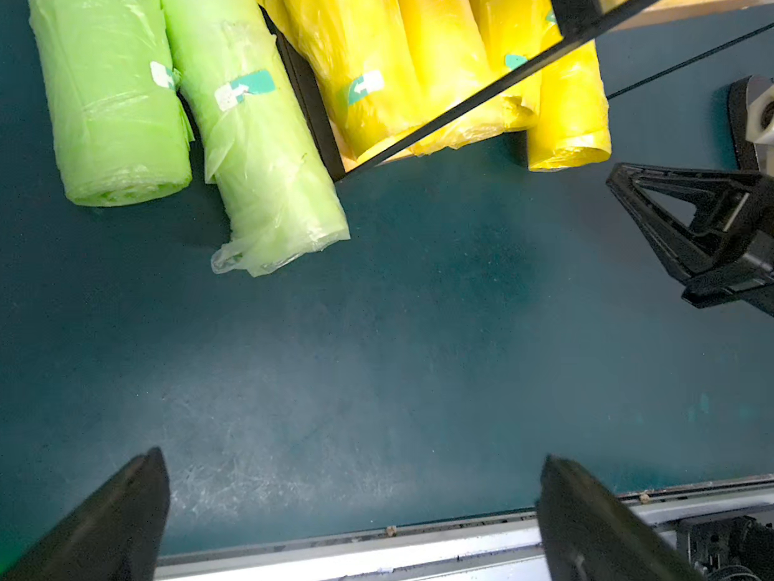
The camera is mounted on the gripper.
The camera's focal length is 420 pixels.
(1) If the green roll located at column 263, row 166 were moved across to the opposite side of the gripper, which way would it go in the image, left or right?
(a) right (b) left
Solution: a
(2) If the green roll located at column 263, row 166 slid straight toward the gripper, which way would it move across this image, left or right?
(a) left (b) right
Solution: b
